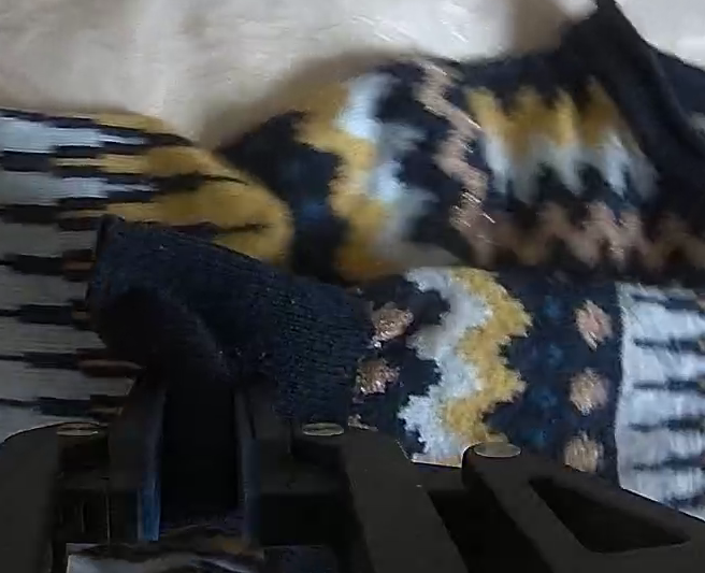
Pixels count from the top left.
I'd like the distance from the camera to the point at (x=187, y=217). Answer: 18.8 centimeters
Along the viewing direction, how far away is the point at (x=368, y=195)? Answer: 21.7 centimeters
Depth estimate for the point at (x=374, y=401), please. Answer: 19.4 centimeters
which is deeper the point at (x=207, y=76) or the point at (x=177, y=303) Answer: the point at (x=207, y=76)
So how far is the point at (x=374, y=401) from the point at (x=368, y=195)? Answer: 5.8 centimeters
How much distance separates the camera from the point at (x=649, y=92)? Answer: 25.4 centimeters
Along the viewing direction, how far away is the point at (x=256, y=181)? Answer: 20.2 centimeters
